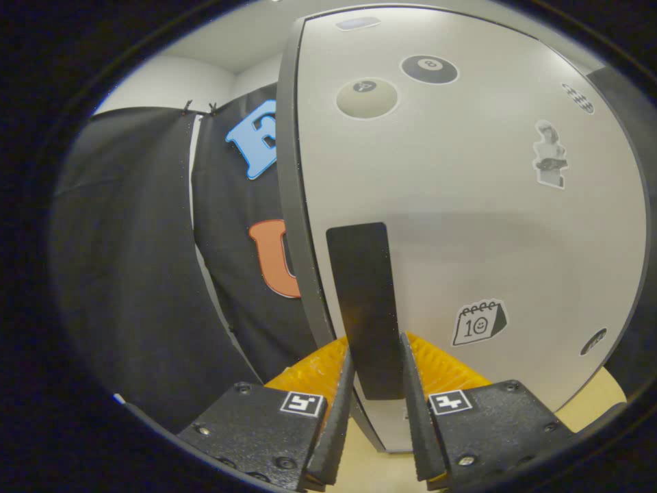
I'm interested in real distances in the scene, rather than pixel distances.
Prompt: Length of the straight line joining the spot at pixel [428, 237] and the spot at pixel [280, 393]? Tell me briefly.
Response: Somewhere around 0.130 meters.

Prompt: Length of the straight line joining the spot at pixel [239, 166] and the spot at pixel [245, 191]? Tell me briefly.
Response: Somewhere around 0.129 meters.

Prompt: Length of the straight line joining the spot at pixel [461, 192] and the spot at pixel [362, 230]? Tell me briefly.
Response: Somewhere around 0.074 meters.

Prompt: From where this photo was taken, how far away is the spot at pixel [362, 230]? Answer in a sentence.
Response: I'd estimate 0.114 meters.

